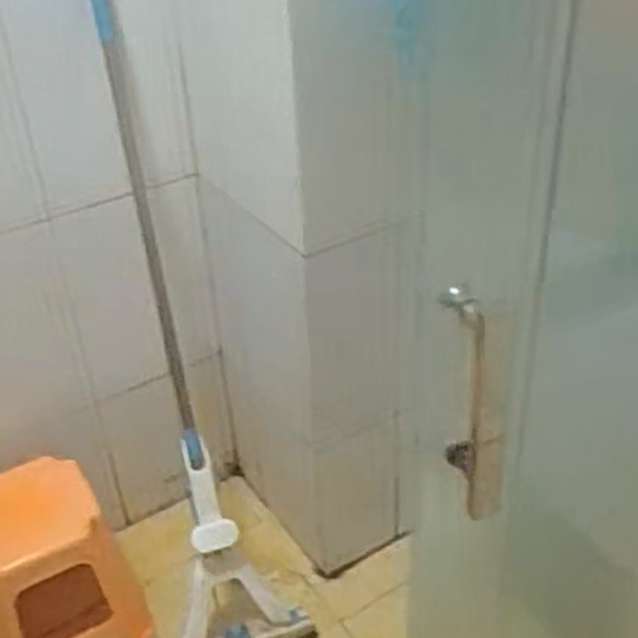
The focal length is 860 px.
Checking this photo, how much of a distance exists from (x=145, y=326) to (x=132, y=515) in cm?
42.6

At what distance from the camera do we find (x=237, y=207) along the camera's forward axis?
151.8 centimetres

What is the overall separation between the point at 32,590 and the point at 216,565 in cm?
30.7

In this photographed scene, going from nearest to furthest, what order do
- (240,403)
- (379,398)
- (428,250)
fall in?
1. (428,250)
2. (379,398)
3. (240,403)

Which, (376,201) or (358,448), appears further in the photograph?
(358,448)

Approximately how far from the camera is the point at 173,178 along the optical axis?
5.053 feet

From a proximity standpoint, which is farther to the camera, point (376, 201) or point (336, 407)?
point (336, 407)

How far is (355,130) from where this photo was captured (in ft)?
4.358

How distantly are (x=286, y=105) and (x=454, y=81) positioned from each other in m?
0.306

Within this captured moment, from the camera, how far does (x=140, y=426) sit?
5.748ft

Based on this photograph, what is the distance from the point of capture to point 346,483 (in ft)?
5.505

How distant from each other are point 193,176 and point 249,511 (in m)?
0.771

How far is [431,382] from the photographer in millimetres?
1517

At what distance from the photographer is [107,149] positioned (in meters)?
1.475

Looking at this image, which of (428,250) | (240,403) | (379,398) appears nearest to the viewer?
(428,250)

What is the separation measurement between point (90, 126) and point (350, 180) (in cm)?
45.1

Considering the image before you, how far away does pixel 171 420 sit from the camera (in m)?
1.733

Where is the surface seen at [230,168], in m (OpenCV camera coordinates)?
(-0.154, -0.262, 1.494)

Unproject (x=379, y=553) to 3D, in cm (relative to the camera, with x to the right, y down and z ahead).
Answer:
(11.8, 45.4, 166.6)

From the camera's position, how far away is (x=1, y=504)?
1.479m

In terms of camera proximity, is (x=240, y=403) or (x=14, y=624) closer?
(x=14, y=624)

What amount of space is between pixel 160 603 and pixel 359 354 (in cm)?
61.4

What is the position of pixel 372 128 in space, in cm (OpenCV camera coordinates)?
(8.1, -29.0, 131.1)
